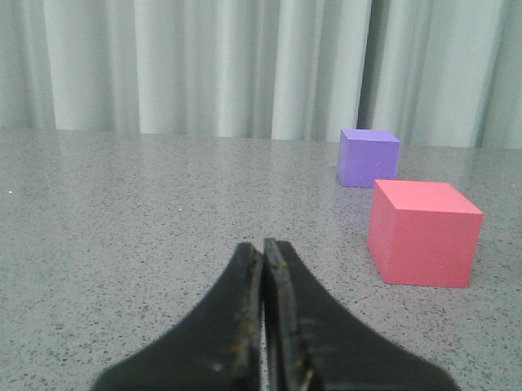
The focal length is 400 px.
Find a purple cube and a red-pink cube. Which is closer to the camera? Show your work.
Purple cube: at (369, 152), depth ≈ 47.3 cm
Red-pink cube: at (425, 224), depth ≈ 27.9 cm
Depths: 27.9 < 47.3
Closer to the camera: red-pink cube
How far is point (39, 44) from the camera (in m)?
0.681
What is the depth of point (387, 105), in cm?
68.7
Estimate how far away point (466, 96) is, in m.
0.684
